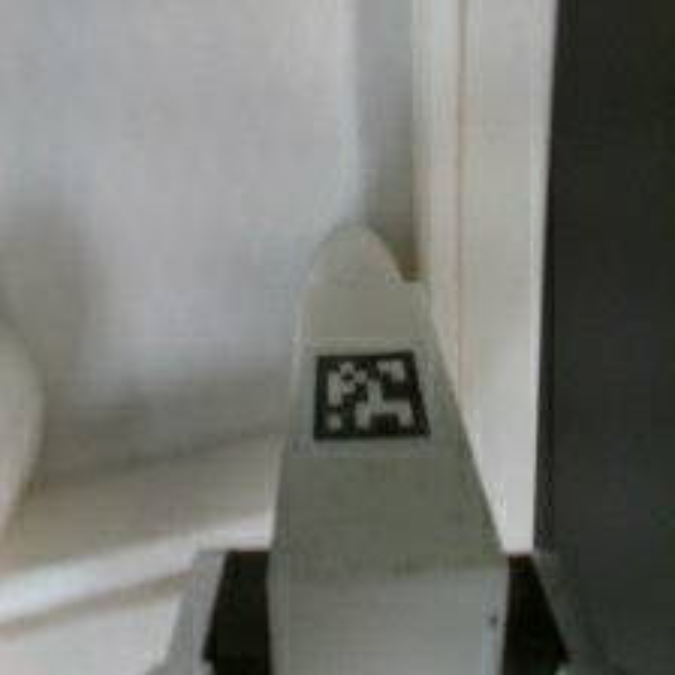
Q: Range to the surface at (140, 242)?
A: 143 mm
B: 95 mm
A: A
Q: Depth reading at the surface at (342, 525)?
A: 67 mm
B: 47 mm
A: A
Q: Tell me the distance from the viewpoint to the surface at (513, 429).
A: 251 mm
B: 480 mm
C: 131 mm
A: C
